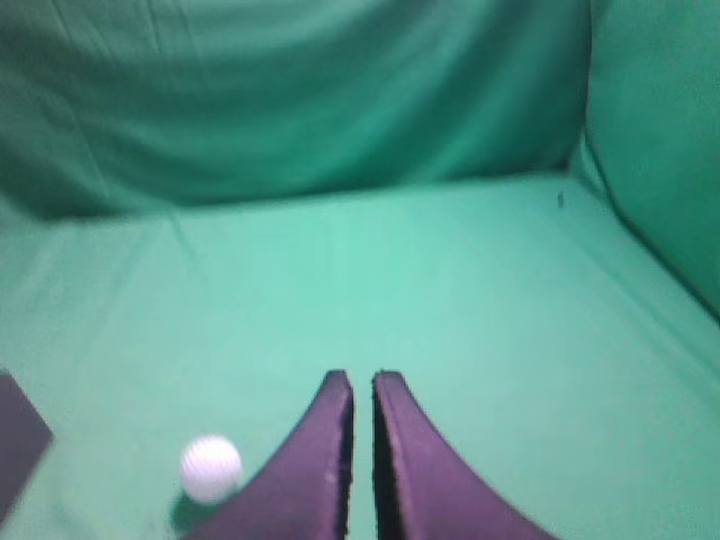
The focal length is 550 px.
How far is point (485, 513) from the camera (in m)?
0.067
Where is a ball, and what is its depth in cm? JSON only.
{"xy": [210, 468], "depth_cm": 35.6}
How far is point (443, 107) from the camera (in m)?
0.601
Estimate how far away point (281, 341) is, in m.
0.484
